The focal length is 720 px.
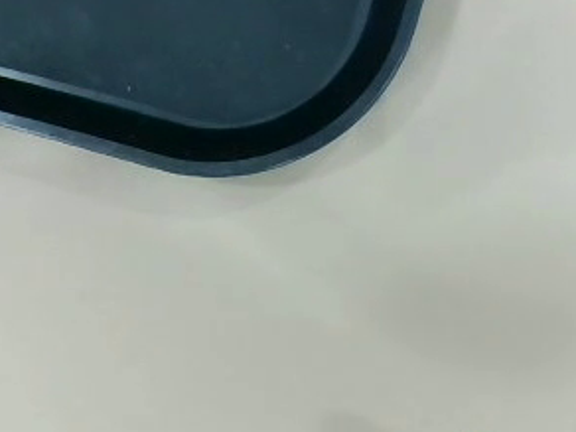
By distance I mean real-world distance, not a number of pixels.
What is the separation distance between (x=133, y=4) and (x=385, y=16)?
77 mm

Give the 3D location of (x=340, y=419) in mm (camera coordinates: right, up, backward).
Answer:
(17, -65, -221)

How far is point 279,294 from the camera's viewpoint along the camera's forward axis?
0.220 m

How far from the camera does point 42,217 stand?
22.3cm

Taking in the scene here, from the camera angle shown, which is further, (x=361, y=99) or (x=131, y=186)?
(x=131, y=186)

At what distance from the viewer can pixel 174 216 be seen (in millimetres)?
220

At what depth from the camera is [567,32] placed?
8.17 inches

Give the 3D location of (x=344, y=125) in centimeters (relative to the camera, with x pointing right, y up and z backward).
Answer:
(1.6, 2.6, -19.9)

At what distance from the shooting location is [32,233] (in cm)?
22.4

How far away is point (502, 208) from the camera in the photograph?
0.699 feet

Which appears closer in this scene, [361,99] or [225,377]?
[361,99]

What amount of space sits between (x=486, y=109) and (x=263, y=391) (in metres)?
0.112

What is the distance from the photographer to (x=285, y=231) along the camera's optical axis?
218 mm

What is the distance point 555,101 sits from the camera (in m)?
0.209

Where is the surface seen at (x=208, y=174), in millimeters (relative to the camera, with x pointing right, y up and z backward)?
(-23, 12, -203)

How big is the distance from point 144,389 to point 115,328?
0.073 ft

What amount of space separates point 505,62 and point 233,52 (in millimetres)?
83

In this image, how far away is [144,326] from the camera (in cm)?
22.3

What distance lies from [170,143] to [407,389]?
0.106 m

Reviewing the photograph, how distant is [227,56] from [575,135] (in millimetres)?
109

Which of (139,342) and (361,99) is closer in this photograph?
(361,99)
